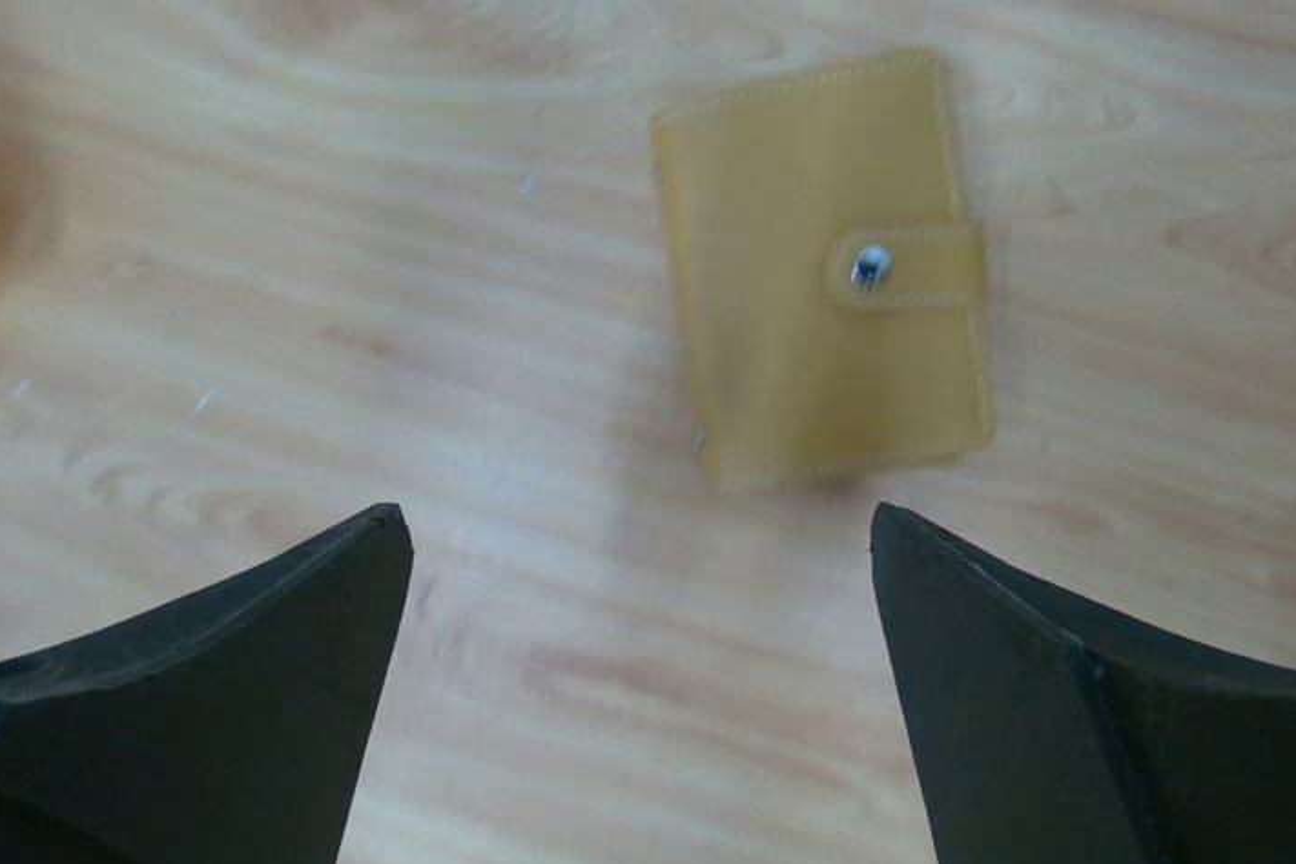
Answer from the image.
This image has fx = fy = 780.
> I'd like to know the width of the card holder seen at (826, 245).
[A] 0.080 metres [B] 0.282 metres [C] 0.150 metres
A
